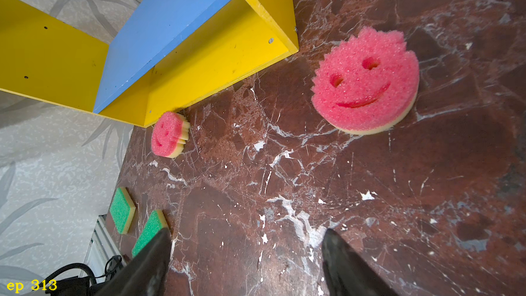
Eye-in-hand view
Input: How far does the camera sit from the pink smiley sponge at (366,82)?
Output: That's 8.1 inches.
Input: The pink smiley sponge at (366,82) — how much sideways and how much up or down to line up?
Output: The offset is 5.1 inches to the right and 1.2 inches up.
